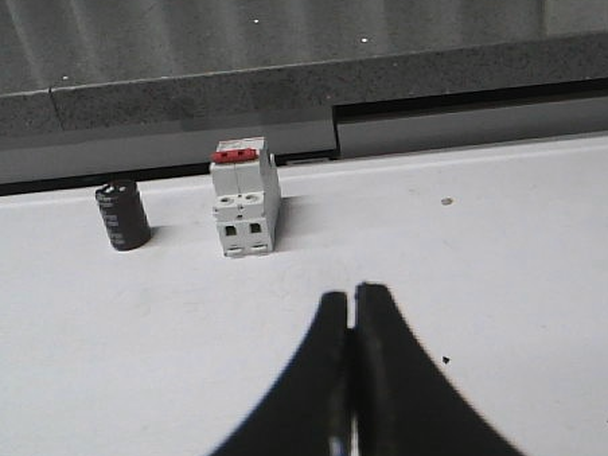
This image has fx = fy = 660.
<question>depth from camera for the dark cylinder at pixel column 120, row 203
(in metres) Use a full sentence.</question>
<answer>The dark cylinder at pixel column 120, row 203 has a depth from the camera of 0.480 m.</answer>
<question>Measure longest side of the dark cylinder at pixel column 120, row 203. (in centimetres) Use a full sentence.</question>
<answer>Lengthwise, the dark cylinder at pixel column 120, row 203 comes in at around 5.2 cm.</answer>
